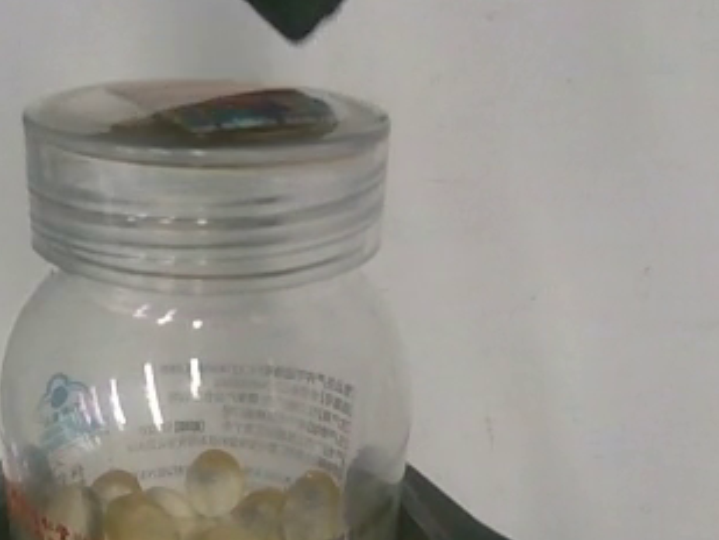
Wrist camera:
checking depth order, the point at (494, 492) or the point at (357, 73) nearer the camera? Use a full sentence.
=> Comparing the point at (494, 492) with the point at (357, 73), the nearer to the camera is the point at (494, 492).
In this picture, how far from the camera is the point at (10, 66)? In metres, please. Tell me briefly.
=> The point at (10, 66) lies at roughly 0.349m from the camera.
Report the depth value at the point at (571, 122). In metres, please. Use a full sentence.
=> The image puts the point at (571, 122) at a depth of 0.367m.
